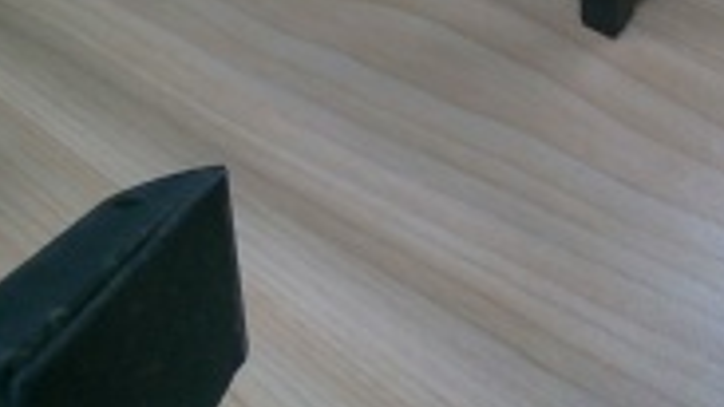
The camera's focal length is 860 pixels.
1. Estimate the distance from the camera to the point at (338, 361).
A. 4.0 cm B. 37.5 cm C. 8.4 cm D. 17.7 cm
D.
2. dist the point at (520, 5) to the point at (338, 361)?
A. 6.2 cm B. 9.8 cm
B.
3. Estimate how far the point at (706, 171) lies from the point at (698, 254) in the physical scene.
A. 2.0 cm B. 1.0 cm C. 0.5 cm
A.
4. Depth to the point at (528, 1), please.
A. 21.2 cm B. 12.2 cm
A.
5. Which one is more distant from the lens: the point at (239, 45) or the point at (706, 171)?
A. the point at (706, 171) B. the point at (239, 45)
B.
